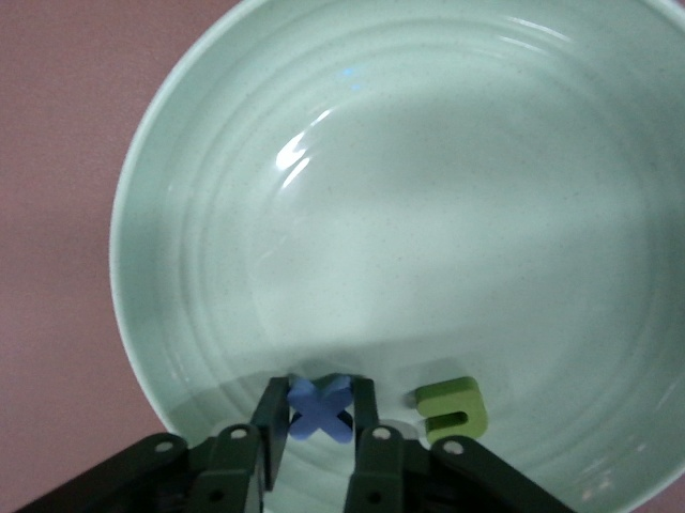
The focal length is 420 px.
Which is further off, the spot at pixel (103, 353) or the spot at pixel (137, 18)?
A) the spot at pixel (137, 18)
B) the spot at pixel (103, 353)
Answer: B) the spot at pixel (103, 353)
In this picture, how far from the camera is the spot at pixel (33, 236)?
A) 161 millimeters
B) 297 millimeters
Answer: A) 161 millimeters
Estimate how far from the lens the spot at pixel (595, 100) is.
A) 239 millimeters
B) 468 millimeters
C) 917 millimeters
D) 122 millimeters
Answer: D) 122 millimeters
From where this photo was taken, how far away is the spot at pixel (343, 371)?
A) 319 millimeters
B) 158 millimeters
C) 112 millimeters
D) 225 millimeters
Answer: B) 158 millimeters
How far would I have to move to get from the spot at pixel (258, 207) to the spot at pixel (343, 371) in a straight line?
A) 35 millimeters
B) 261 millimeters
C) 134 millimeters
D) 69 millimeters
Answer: D) 69 millimeters
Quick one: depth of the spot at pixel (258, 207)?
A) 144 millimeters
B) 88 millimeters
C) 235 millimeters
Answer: A) 144 millimeters
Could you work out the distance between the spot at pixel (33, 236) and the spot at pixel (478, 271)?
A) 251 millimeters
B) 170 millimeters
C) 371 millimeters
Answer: B) 170 millimeters
